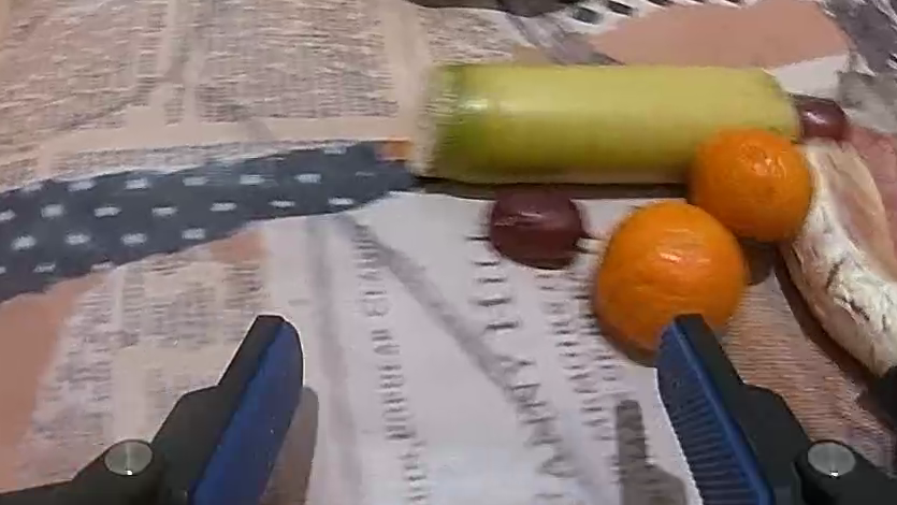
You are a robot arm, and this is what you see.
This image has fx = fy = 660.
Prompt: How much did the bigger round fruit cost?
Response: Can't tell from the photo.

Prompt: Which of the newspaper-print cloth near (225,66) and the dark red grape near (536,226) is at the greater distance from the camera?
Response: The newspaper-print cloth is deeper.

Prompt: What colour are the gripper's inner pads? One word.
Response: Blue

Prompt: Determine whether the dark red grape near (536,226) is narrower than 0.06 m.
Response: Yes.

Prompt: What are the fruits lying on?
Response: The fruits are lying on a printed cloth.

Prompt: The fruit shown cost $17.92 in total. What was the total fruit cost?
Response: The total fruit cost was $17.92.

